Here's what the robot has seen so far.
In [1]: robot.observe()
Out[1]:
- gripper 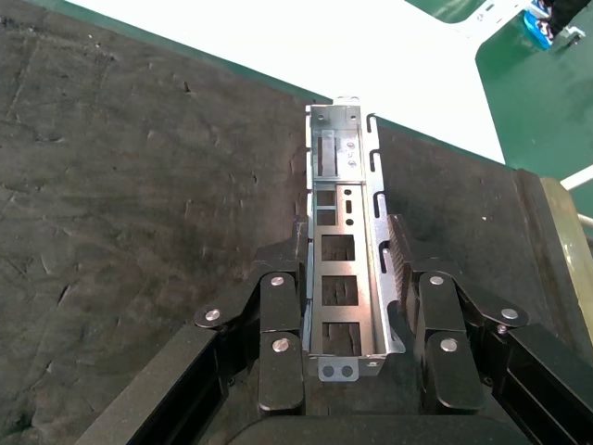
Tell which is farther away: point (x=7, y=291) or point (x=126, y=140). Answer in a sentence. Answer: The farther one is point (x=126, y=140).
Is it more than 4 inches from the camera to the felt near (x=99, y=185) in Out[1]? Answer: Yes
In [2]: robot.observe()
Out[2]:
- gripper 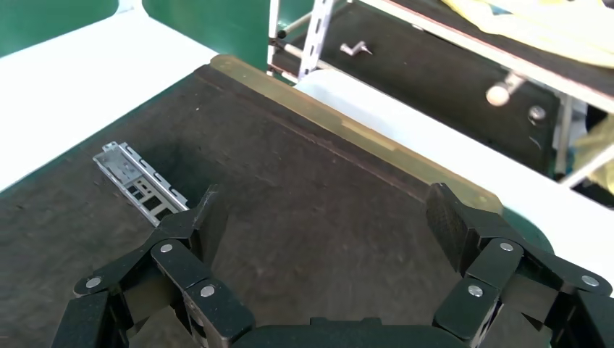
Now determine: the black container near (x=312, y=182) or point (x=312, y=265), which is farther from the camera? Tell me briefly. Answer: Looks like the black container near (x=312, y=182).
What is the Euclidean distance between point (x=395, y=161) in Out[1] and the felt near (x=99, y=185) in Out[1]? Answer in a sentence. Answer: My estimate is 6.4 inches.
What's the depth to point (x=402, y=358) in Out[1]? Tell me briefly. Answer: 7.7 inches.
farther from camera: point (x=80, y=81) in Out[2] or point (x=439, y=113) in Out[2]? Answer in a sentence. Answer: Point (x=439, y=113) in Out[2] is deeper.
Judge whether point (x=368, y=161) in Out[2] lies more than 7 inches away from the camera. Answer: Yes
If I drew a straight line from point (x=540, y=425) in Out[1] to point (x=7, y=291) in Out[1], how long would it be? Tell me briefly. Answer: Straight line: 6.1 inches.
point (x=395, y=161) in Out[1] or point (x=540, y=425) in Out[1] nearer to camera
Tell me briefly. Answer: Point (x=540, y=425) in Out[1], by the look of it.
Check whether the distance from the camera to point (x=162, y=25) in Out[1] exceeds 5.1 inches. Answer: Yes
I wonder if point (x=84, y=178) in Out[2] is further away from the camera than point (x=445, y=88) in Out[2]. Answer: No
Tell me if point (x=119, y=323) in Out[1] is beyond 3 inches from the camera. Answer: Yes
